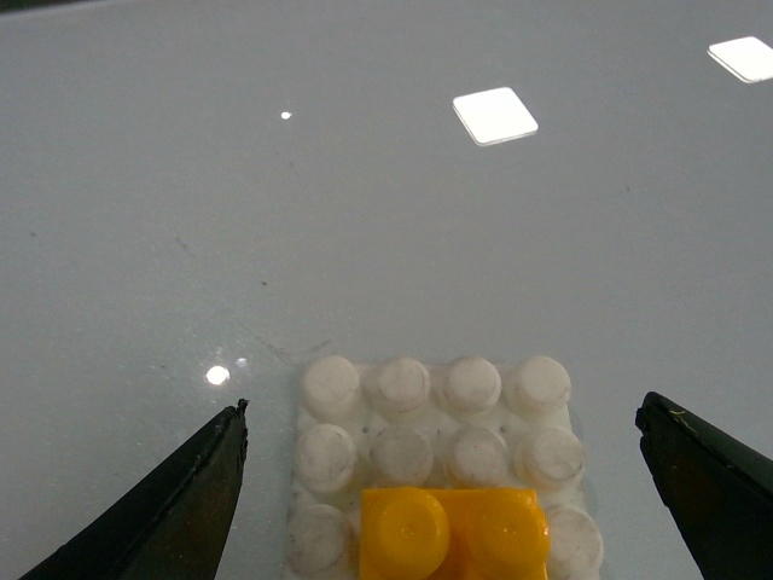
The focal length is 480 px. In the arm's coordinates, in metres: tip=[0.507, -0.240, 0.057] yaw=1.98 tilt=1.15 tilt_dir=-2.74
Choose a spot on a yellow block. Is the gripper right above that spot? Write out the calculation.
Yellow block: at (447, 532)
Where the gripper would land: (403, 484)
Offset right in the picture ≈ 0.014 m
Offset up in the picture ≈ -0.014 m
Picture right, in the arm's axes = (cos(yaw), sin(yaw)) = (cos(1.98), sin(1.98)) = (-0.398, 0.917)
Picture up, in the arm's axes = (-sin(yaw), cos(yaw)) = (-0.917, -0.398)
Move = offset right * picture right + offset up * picture up = 0.014 * (-0.398, 0.917) + (-0.014) * (-0.917, -0.398) = (0.007, 0.018) m
Target = tip + move = (0.507, -0.240) + (0.007, 0.018) = (0.514, -0.222) m
Distance to move = sqrt(0.007^2 + 0.018^2) = 0.019 m
Lined up (within 0.02 m)? 0.019 < 0.02, so yes
